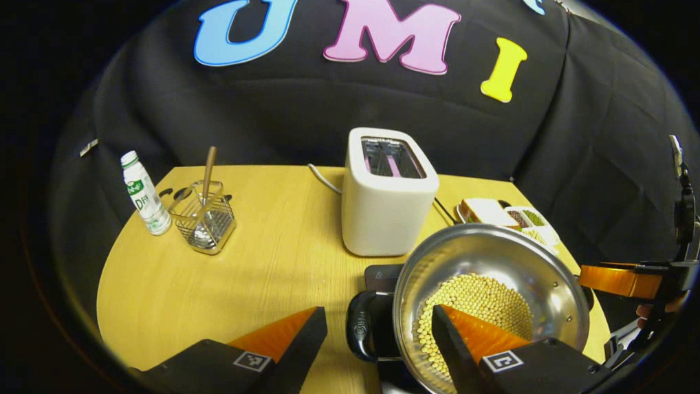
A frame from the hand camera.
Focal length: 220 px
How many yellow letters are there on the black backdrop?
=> One letter
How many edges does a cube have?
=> A cube has 12 edges.
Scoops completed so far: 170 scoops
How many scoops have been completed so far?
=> 170 scoops have been completed so far.
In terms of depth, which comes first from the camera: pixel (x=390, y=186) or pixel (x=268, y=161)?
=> Pixel (x=390, y=186).
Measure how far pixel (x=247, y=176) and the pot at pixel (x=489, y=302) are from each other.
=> Roughly 0.61 m.
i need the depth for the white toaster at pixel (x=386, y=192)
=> Roughly 0.27 m.
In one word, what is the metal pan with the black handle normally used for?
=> Cooking
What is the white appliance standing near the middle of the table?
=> It is a white toaster.
